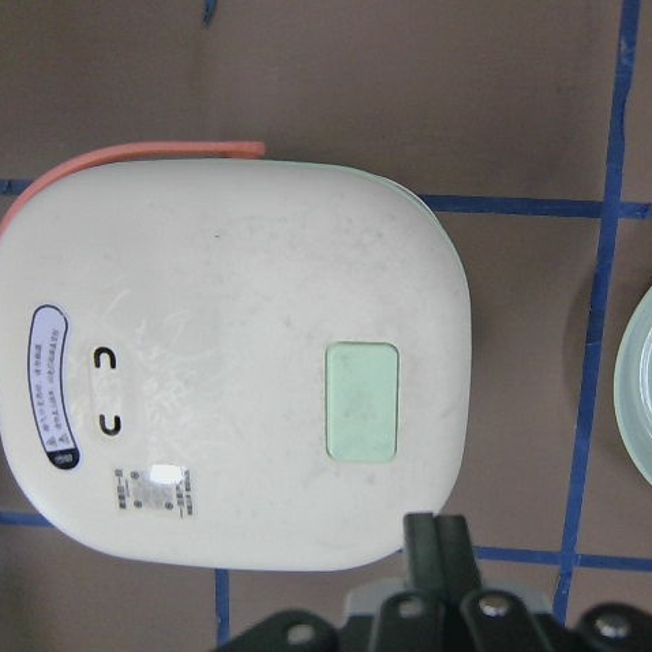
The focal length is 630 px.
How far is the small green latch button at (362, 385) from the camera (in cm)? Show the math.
Physical size ≈ 4.5 cm
Edges: (362, 343), (362, 461)
Apparent size = 461 - 343 = 118 px
Depth = focal length × physical size / apparent size = 630 × 4.5 / 118 = 24.0 cm
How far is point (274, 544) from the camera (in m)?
0.243
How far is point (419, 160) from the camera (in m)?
0.384
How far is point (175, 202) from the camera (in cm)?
21.7
